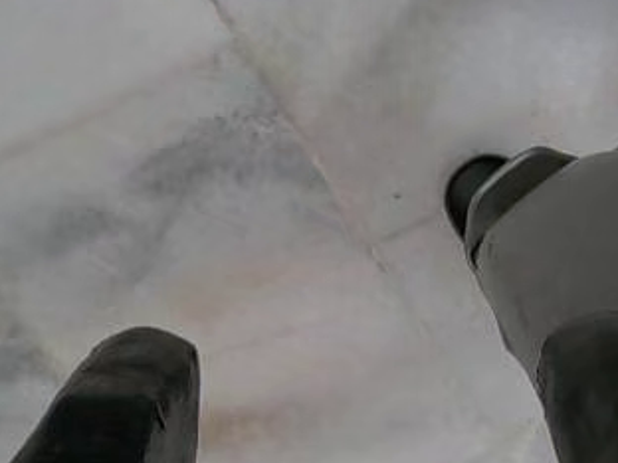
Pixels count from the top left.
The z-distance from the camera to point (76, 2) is 24.9 in.
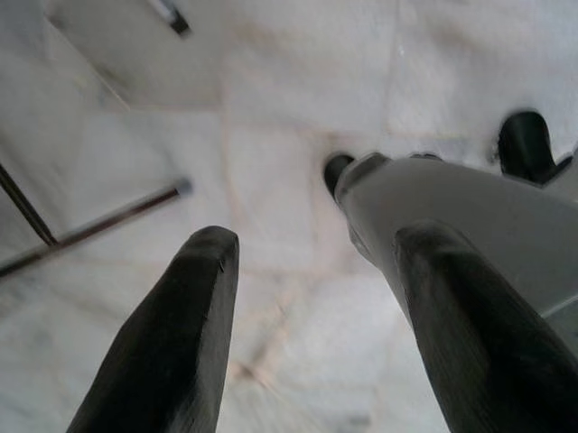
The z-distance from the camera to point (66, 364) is 33.1 in.
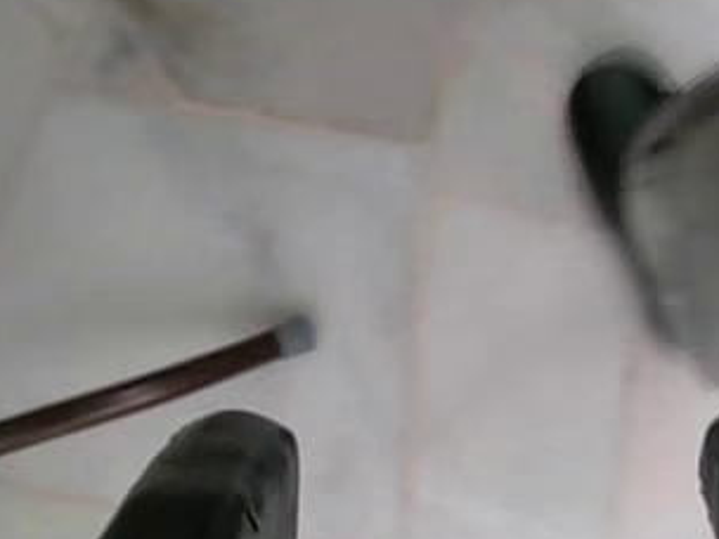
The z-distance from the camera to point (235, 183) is 25.5 in.
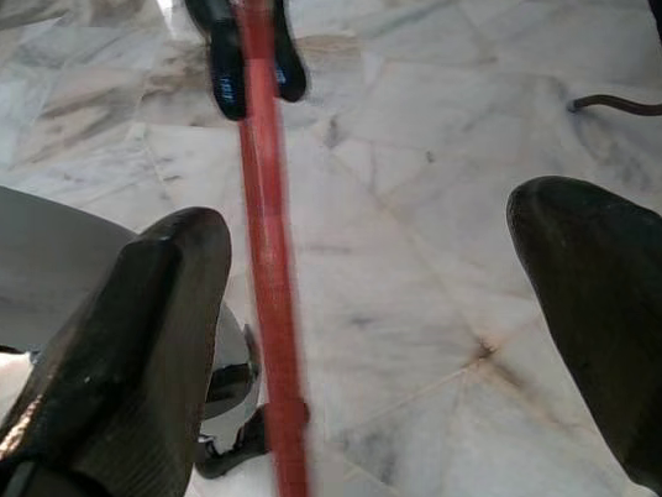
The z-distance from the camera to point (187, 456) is 2.9 in.
